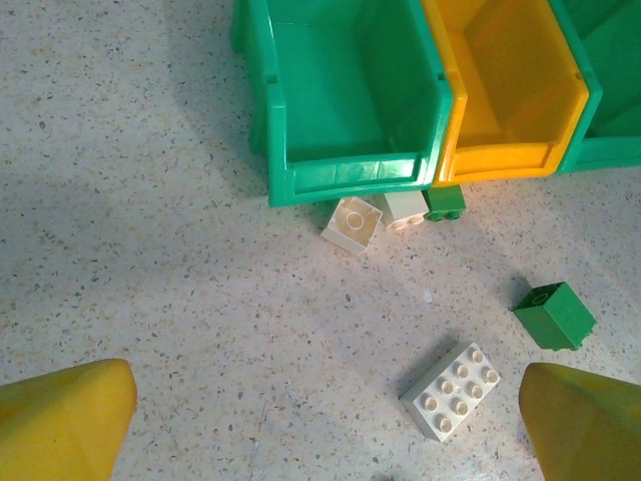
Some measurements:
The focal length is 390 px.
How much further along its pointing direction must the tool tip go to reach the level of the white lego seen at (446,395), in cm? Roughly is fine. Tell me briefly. 11cm ahead.
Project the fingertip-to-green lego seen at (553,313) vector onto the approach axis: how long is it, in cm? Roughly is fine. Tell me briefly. Around 16cm forward.
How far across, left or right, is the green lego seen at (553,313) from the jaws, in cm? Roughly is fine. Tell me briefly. 17cm right, roughly.
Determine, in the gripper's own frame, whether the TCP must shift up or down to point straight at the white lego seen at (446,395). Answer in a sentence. Move the gripper down.
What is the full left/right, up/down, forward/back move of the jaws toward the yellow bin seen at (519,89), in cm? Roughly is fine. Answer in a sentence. Shift 16cm right, 4cm up and 29cm forward.
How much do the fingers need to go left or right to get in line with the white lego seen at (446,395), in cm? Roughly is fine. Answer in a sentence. It comes to 8cm right.
